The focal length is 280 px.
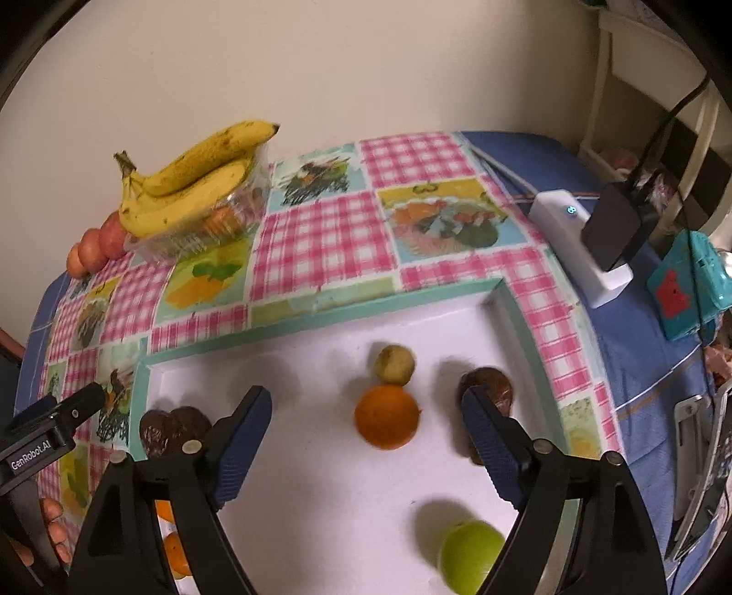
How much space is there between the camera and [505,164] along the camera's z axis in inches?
10.94

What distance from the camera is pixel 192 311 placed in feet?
0.738

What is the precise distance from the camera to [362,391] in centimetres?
17.3

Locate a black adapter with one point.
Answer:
(617, 224)

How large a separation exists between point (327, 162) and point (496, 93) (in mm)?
270

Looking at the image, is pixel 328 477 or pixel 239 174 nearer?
pixel 328 477

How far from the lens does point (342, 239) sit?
0.773 feet

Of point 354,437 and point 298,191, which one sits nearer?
point 354,437

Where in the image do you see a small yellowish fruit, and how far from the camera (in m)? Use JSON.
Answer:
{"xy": [394, 363], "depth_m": 0.155}

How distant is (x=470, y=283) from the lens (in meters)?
0.167

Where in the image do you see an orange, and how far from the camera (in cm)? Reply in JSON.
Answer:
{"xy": [387, 420], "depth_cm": 13.7}

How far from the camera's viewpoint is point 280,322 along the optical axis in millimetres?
176

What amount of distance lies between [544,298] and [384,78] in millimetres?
322

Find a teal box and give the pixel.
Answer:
[686,284]

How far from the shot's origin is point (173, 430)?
0.478ft

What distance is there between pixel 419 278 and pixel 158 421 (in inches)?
8.70

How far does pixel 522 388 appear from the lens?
0.504ft

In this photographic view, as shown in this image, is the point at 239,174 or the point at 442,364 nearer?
the point at 442,364

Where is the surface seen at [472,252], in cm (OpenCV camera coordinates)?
(8.5, -4.9, 20.6)

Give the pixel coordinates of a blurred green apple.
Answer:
(471, 553)

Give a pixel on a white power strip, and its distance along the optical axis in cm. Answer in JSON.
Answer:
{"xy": [576, 238], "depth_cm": 18.0}

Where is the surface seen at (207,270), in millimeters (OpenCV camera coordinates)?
(-159, -45, 252)

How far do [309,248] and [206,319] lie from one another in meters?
0.111
